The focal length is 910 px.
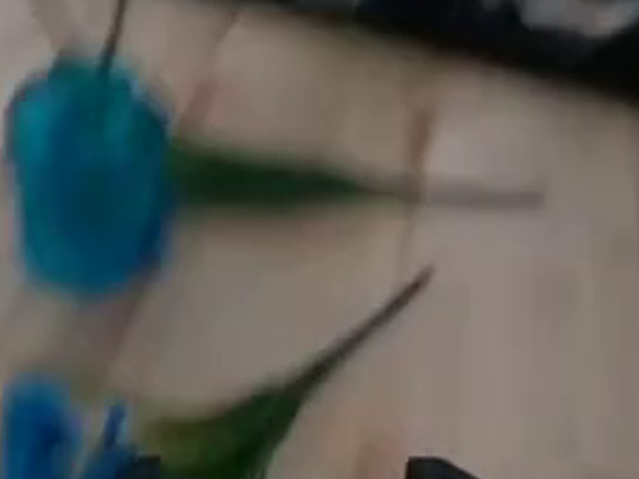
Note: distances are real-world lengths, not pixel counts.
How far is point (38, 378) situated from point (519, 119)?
0.383m

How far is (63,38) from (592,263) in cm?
34.7

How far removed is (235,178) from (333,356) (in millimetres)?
135

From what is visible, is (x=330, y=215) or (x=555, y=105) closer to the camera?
(x=330, y=215)

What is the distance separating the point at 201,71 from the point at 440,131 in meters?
0.154

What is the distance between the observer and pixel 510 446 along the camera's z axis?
39.7 centimetres

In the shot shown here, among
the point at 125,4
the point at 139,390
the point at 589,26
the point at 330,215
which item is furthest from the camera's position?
the point at 589,26

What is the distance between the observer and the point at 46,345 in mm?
378

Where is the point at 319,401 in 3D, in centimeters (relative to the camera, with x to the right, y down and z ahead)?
(-0.1, 7.0, 39.1)

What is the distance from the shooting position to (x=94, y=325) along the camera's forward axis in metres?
0.394

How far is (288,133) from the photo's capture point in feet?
1.806

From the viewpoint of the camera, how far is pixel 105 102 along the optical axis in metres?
0.376

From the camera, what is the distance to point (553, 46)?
2.203 feet

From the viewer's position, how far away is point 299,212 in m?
0.492

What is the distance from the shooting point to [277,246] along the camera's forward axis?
0.467 metres

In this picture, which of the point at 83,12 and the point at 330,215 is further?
the point at 83,12

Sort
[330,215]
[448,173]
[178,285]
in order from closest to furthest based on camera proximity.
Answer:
1. [178,285]
2. [330,215]
3. [448,173]

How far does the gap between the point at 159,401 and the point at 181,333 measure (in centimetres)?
4.1

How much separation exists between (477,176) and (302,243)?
5.51 inches

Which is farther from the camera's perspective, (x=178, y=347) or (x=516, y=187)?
(x=516, y=187)

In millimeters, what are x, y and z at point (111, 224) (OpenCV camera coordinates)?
(-91, -7, 392)

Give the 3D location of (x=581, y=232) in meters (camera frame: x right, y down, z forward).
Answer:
(0.145, -0.002, 0.538)

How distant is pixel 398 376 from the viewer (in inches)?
16.30
